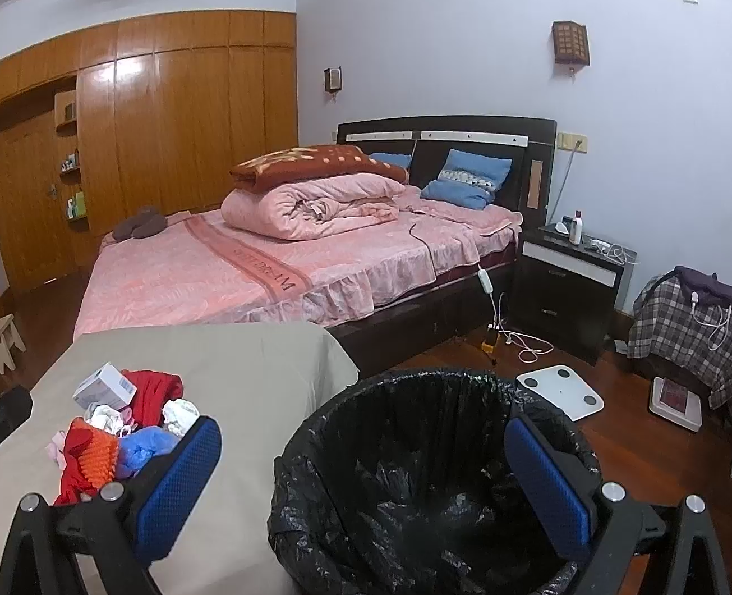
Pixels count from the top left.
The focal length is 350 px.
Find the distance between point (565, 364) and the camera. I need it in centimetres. 127.0 centimetres
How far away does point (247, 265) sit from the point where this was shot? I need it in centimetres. 108.1 centimetres
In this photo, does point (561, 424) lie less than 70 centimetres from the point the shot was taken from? yep
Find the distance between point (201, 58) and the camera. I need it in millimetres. 2447 millimetres
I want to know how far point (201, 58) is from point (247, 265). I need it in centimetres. 287.7 centimetres
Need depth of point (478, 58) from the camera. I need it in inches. 63.3 inches
